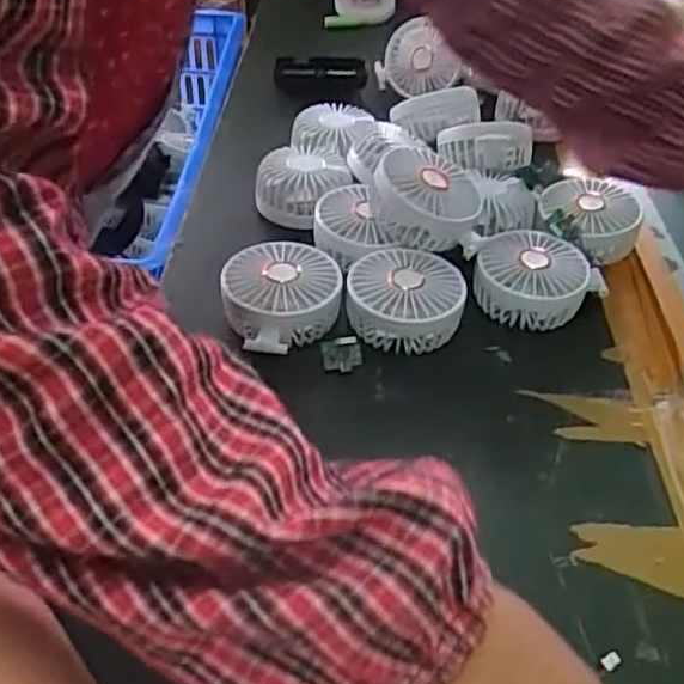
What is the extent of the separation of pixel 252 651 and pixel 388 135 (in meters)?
0.572

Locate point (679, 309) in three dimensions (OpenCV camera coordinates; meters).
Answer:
(0.274, -0.027, 0.602)

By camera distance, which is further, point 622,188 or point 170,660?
point 622,188

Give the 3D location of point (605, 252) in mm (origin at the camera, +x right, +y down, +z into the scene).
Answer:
(226, -76, 637)

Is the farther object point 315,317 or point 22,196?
point 315,317

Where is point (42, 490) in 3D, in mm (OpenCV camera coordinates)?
(-80, 40, 203)

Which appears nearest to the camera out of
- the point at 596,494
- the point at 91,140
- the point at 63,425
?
the point at 63,425

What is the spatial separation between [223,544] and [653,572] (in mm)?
329

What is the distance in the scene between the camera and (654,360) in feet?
1.873

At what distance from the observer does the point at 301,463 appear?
0.226 meters

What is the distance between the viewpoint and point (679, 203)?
30.92 inches

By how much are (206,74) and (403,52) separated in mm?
500

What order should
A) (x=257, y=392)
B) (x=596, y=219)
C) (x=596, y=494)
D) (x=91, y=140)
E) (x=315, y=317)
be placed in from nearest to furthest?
(x=257, y=392) < (x=91, y=140) < (x=596, y=494) < (x=315, y=317) < (x=596, y=219)

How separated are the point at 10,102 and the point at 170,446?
9.8cm

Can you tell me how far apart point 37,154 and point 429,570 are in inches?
6.43

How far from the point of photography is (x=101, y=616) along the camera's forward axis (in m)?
0.208

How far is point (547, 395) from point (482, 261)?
12.4cm

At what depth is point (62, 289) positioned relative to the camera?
208 millimetres

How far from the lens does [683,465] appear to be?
0.492 meters

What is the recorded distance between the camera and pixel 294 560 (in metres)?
0.218

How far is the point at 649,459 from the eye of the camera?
49.5 centimetres

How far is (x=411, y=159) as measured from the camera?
60.3 cm

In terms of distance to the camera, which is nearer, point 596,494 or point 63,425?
point 63,425
